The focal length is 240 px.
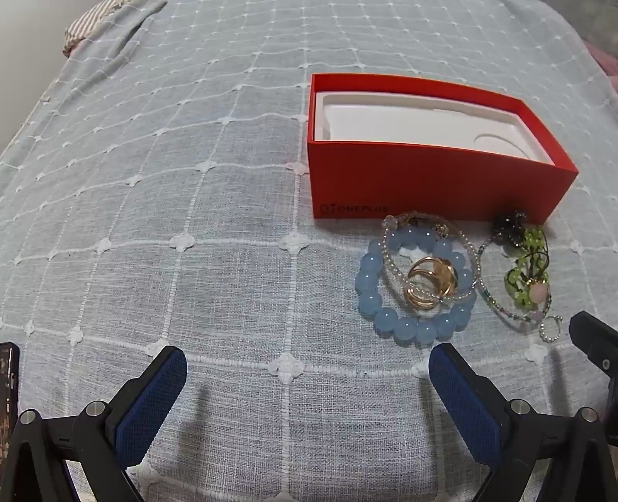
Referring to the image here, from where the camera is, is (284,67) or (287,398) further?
(284,67)

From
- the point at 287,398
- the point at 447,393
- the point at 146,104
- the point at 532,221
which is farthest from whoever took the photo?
the point at 146,104

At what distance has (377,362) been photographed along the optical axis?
11.7 cm

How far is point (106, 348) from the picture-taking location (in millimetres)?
122

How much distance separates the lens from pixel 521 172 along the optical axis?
11.9cm

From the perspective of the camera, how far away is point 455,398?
7.3 cm

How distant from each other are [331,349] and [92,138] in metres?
0.413

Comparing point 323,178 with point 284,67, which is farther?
point 284,67

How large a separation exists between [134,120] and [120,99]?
0.442 ft

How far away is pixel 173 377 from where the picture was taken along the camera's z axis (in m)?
0.088

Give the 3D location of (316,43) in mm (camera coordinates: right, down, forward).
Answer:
(13, -341, 341)

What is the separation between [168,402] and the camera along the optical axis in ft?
0.267

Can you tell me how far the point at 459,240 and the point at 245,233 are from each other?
130 mm

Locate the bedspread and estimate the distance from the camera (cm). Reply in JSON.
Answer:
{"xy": [192, 231], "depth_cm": 16.3}

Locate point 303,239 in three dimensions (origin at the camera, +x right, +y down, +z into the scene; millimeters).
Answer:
(-3, -10, 155)

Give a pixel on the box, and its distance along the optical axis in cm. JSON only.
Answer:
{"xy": [436, 185], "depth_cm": 13.4}

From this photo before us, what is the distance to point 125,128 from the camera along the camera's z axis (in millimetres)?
269

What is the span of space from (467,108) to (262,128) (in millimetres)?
173

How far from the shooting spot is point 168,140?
0.233 m
